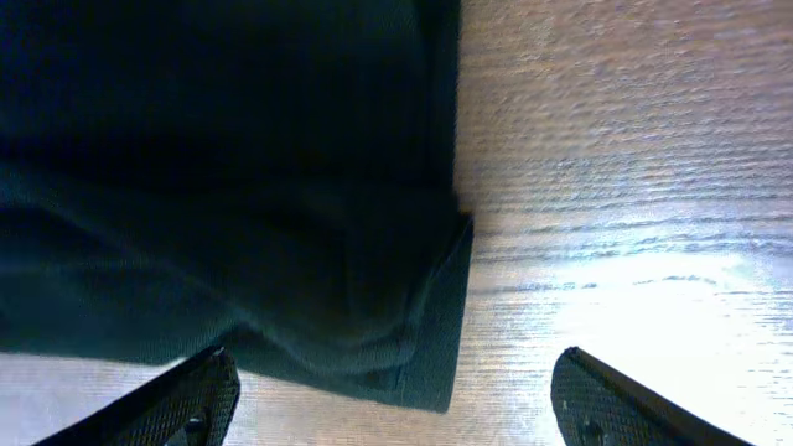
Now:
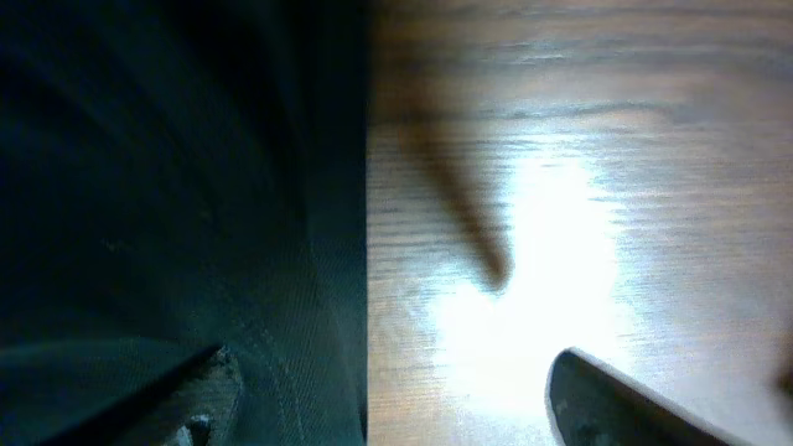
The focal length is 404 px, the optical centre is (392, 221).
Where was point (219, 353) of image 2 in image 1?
on the gripper
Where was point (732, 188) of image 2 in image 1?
out of view
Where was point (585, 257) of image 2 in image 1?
[670, 386]
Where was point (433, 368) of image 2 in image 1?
out of view
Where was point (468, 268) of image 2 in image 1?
hidden
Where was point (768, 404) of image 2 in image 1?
out of view
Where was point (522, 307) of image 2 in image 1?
hidden
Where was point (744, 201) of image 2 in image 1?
out of view
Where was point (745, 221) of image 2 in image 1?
out of view
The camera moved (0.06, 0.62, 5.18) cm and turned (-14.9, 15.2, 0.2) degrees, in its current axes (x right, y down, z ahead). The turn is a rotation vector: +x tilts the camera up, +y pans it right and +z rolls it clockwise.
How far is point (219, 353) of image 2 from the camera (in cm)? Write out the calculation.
Same point in image 1: it moves with the camera, so can't triangulate
Estimated depth ~ 8.8 cm
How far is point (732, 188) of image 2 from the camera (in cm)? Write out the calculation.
Same point in image 1: out of view, so can't triangulate
Estimated depth ~ 10.1 cm
